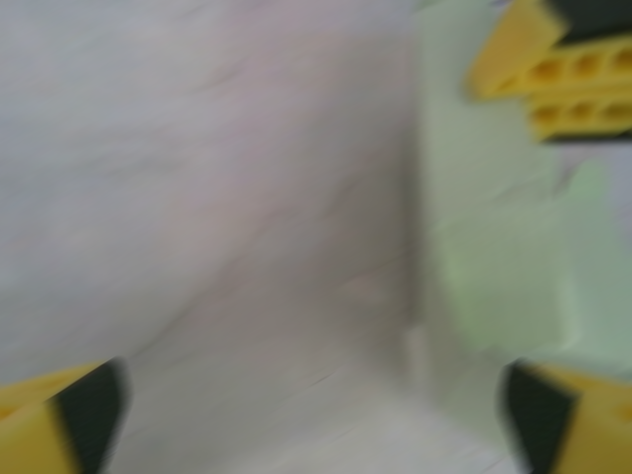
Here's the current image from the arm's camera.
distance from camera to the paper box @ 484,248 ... 5.2 inches
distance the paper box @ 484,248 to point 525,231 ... 0.5 inches
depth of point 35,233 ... 7.9 inches
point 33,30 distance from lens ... 10.9 inches
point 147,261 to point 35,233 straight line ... 2.3 inches
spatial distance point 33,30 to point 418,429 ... 14.3 inches
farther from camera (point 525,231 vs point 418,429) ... point 418,429
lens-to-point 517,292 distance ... 5.0 inches
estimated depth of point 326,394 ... 7.7 inches
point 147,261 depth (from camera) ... 8.2 inches
